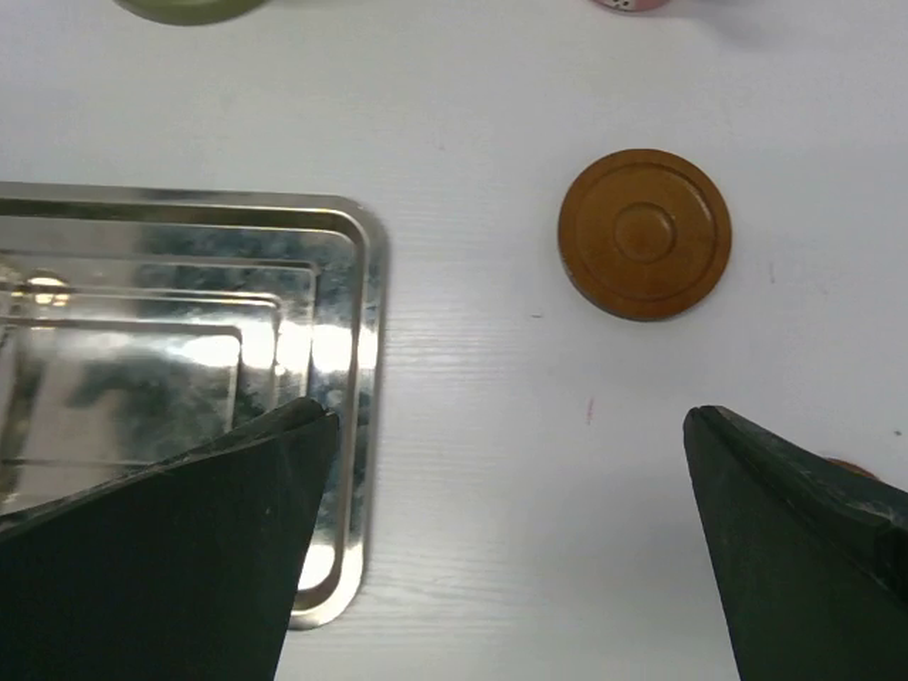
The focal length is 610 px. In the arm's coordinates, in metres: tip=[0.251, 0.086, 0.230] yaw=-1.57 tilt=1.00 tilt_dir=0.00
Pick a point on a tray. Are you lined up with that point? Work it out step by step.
Tray: pixel (139, 312)
Where the gripper would land if lowered vertically: (508, 414)
Gap right in the image ≈ -0.231 m
Gap up in the image ≈ 0.059 m
Image right, in the arm's axes = (cos(yaw), sin(yaw)) = (cos(-1.57), sin(-1.57)) = (0.001, -1.000)
Image up, in the arm's axes = (-sin(yaw), cos(yaw)) = (1.000, 0.001)
Move = gap right × image right + gap up × image up = -0.231 × (0.001, -1.000) + 0.059 × (1.000, 0.001) = (0.059, 0.231) m
Target = tip + move = (0.251, 0.086) + (0.059, 0.231) = (0.310, 0.317) m
Distance to move = √(0.059² + 0.231²) = 0.238 m
Lined up (within 0.02 m)? 0.238 ≥ 0.02, so no
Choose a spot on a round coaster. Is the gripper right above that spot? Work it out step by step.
Round coaster: pixel (644, 220)
Where the gripper would land if lowered vertically: (508, 414)
Gap right in the image ≈ 0.084 m
Gap up in the image ≈ 0.122 m
Image right, in the arm's axes = (cos(yaw), sin(yaw)) = (cos(-1.57), sin(-1.57)) = (0.001, -1.000)
Image up, in the arm's axes = (-sin(yaw), cos(yaw)) = (1.000, 0.001)
Move = gap right × image right + gap up × image up = 0.084 × (0.001, -1.000) + 0.122 × (1.000, 0.001) = (0.122, -0.084) m
Target = tip + move = (0.251, 0.086) + (0.122, -0.084) = (0.373, 0.002) m
Distance to move = √(0.122² + (-0.084)²) = 0.148 m
Lined up (within 0.02 m)? 0.148 ≥ 0.02, so no
